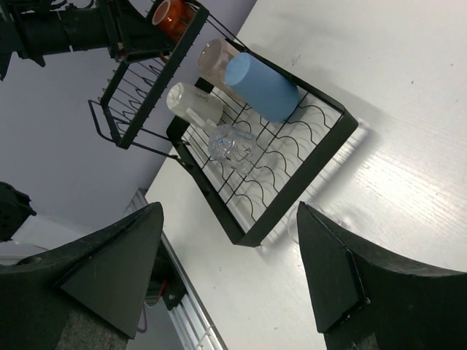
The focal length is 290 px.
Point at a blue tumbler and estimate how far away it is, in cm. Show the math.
Pixel: (271, 95)
Edges: (228, 63), (292, 111)
Span in pixels = sqrt((292 - 228)^2 + (111 - 63)^2) = 80 px
True span ≈ 14.3 cm
Depth = focal length * true span / span in pixels = 290 * 14.3 / 80 = 51.8 cm
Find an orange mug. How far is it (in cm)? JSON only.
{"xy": [172, 17], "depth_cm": 47.4}
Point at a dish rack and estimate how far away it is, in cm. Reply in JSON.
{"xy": [249, 202], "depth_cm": 56.9}
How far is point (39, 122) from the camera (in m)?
0.678
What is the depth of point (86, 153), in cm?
77.2
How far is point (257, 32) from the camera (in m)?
0.714
